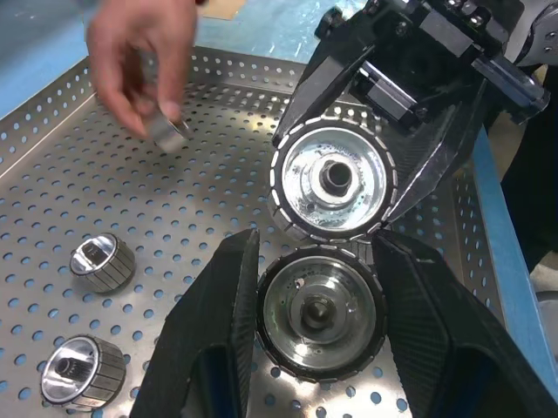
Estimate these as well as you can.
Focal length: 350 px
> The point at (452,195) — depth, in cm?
28.8 centimeters.
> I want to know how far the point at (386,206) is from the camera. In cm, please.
10.3 centimeters.
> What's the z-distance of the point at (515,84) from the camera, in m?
0.127 meters.
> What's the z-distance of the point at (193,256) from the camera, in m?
0.249 meters.
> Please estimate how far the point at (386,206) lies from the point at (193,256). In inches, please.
7.0 inches.
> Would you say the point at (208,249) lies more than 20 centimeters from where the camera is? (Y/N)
Y.
